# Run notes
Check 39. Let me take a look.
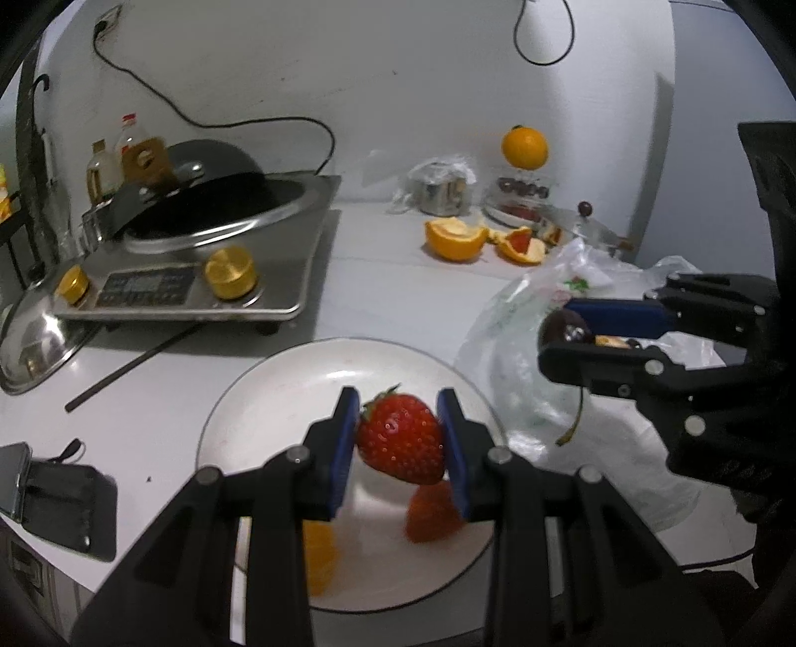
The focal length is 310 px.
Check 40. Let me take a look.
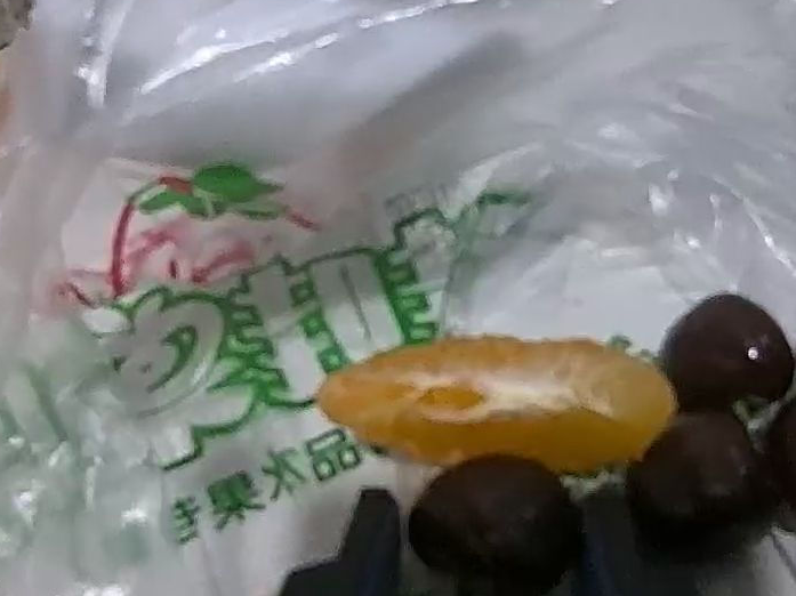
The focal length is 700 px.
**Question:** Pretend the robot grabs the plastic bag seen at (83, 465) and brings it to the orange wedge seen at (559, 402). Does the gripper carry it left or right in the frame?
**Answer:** Right

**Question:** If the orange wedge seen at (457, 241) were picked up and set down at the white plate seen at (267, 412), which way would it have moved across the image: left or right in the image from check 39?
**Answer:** Left

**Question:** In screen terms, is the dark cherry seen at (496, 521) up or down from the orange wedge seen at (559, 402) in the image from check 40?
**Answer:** Down

